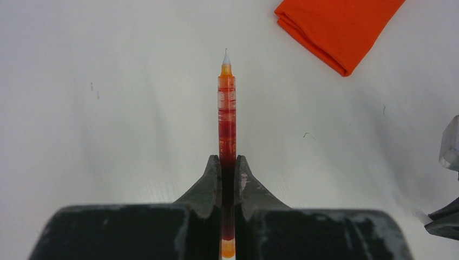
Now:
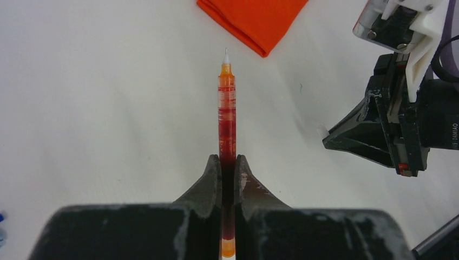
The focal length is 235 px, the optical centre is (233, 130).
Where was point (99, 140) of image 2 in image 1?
[189, 158]
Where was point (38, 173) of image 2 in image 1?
[141, 185]
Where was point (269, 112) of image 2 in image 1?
[349, 135]
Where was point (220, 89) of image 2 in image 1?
moved
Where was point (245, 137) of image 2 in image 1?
[323, 161]
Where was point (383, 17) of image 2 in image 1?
out of view
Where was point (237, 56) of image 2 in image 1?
[317, 76]
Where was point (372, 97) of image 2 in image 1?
moved
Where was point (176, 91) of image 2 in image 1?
[257, 112]
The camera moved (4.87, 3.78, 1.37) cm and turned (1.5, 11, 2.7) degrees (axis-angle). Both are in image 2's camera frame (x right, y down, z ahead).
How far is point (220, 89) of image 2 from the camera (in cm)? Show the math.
Match in image 1: it moved, so can't triangulate
Estimated depth ≈ 12.1 cm
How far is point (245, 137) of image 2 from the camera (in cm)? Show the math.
Match in image 1: (323, 161)
Lens distortion: small
Corrected for the turn = (323, 161) rotated by (-1.5, -11, -2.7) degrees = (276, 162)
Shift in x = 276 − 245 = 31 px
Pixels from centre = 276 − 233 = 43 px
Depth = (focal length × move right − pixels from centre × move ahead) ÷ shift = (235 × 4.87 − 43 × 1.37) ÷ 31 = (1144.45 − 58.91) ÷ 31 = 1085.54 ÷ 31 = 35.0 cm
